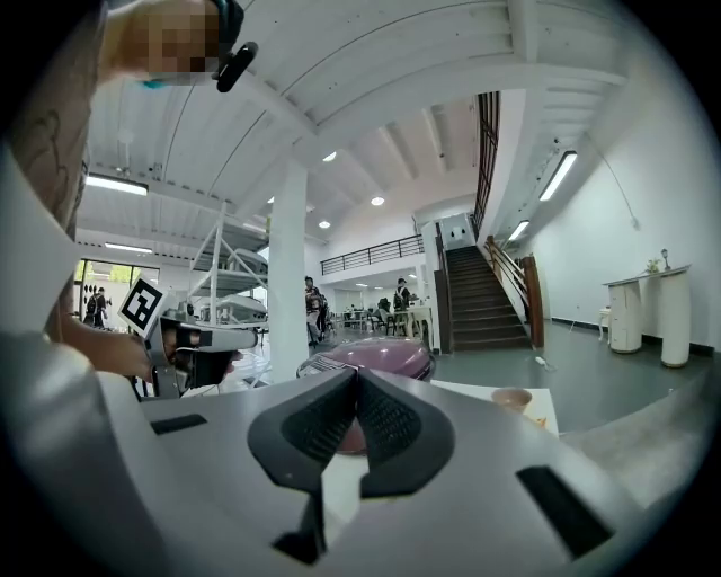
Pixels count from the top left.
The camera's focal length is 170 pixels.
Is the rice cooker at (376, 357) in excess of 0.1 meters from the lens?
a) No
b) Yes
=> b) Yes
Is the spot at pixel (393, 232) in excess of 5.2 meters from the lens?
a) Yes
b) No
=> a) Yes
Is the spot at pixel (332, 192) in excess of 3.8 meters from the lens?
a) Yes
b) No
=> a) Yes
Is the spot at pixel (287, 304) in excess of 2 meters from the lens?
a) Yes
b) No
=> b) No
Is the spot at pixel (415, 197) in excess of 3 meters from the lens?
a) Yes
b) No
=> a) Yes
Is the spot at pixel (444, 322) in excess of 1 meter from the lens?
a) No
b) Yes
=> b) Yes
